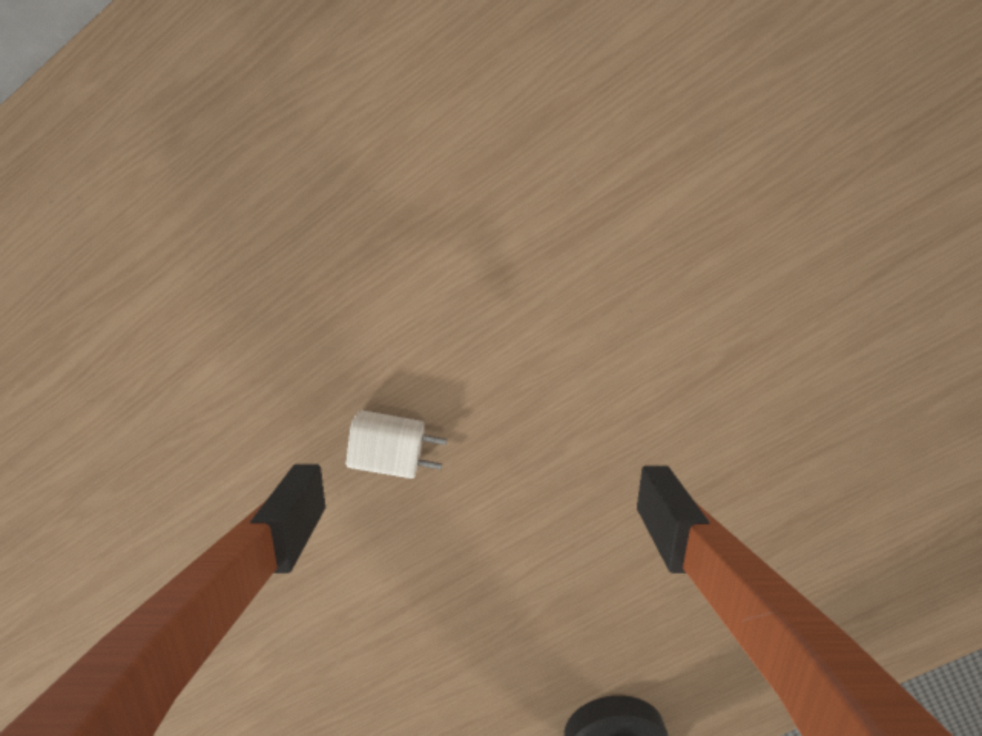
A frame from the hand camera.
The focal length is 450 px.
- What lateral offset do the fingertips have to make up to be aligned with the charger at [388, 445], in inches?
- 2.4 in to the left
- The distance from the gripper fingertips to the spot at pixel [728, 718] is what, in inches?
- ~16.5 in
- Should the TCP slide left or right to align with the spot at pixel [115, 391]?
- left
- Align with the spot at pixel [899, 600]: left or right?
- right
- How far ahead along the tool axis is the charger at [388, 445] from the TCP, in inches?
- ~5.0 in
